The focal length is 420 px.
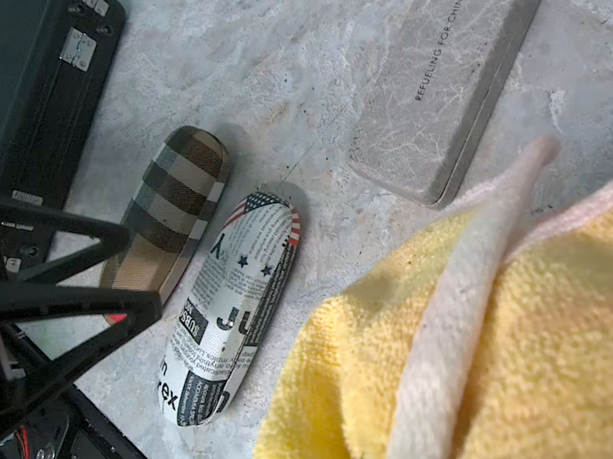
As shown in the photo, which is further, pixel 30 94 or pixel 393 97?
pixel 30 94

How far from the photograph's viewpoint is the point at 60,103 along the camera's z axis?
19.90 inches

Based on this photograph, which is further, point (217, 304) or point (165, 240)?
point (165, 240)

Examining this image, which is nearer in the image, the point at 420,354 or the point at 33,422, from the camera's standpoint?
the point at 420,354

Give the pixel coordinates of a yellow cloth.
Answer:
(605,385)

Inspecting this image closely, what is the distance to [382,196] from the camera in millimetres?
282

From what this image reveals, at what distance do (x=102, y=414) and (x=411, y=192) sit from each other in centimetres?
33.9

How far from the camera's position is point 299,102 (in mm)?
352

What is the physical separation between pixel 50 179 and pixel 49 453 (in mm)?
249

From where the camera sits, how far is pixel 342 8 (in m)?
0.35

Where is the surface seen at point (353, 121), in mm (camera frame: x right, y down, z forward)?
(38, -75, 314)

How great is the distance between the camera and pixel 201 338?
11.86 inches

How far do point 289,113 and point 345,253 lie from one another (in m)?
0.13

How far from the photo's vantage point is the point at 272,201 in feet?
1.01

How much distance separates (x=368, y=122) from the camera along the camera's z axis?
0.861ft

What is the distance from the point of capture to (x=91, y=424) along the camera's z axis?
1.352 feet

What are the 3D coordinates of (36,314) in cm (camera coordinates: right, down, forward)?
(-11.5, 3.5, 21.7)

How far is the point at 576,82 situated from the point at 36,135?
50.1cm
